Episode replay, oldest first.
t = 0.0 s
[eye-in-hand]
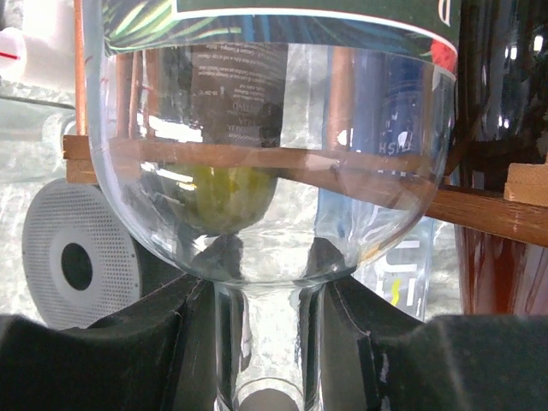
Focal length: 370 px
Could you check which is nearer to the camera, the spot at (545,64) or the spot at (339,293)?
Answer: spot at (339,293)
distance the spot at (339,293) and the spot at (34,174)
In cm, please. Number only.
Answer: 43.8
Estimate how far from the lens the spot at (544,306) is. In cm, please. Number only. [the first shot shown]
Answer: 15.0
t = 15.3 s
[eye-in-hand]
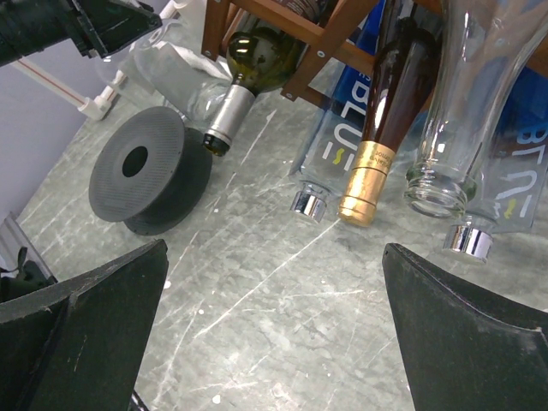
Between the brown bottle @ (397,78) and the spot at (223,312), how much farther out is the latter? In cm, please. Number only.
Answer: 17.6
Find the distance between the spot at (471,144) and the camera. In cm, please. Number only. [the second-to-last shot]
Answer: 14.4
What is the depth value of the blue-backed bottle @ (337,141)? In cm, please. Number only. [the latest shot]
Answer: 36.7
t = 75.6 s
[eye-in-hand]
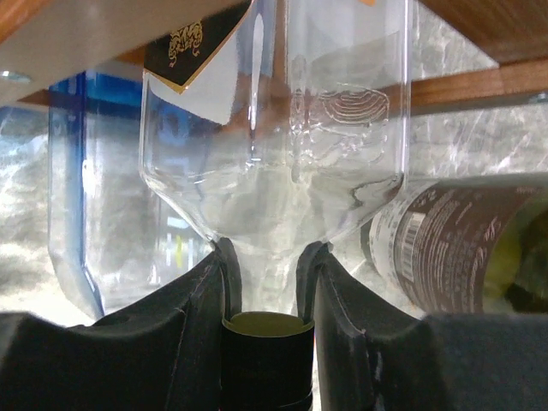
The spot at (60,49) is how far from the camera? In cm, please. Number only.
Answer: 8.2
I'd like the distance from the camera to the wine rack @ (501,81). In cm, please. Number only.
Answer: 10.6
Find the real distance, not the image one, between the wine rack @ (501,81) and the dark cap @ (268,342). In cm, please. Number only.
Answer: 10.2
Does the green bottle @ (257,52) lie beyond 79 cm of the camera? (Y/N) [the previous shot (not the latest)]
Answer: N
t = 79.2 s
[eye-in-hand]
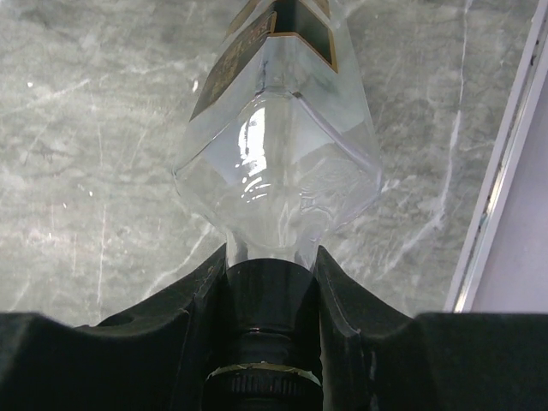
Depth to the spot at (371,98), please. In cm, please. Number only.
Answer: 30.6
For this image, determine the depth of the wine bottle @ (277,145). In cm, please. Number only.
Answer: 11.7
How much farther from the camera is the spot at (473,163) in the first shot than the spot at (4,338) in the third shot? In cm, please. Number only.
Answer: 11.1
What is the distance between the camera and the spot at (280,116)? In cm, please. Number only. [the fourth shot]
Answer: 11.7
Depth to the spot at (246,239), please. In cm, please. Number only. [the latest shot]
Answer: 11.6
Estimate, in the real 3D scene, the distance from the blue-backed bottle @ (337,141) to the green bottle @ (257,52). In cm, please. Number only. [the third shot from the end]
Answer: 11.8
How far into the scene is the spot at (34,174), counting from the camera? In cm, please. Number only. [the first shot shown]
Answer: 42.0
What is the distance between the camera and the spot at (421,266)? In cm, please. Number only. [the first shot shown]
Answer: 23.6
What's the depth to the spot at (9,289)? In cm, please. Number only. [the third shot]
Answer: 26.7
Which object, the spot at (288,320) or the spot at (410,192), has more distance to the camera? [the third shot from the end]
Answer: spot at (288,320)
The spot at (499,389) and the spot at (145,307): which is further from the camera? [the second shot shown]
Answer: spot at (145,307)
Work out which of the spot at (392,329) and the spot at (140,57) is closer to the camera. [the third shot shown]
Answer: spot at (392,329)
